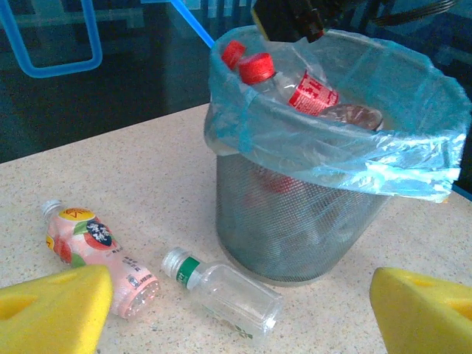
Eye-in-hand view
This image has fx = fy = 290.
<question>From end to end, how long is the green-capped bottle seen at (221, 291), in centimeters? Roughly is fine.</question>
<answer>About 16 centimeters</answer>
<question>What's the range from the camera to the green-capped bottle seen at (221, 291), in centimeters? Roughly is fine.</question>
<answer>About 35 centimeters</answer>
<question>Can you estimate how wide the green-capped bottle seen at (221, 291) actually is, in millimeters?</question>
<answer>About 60 millimeters</answer>
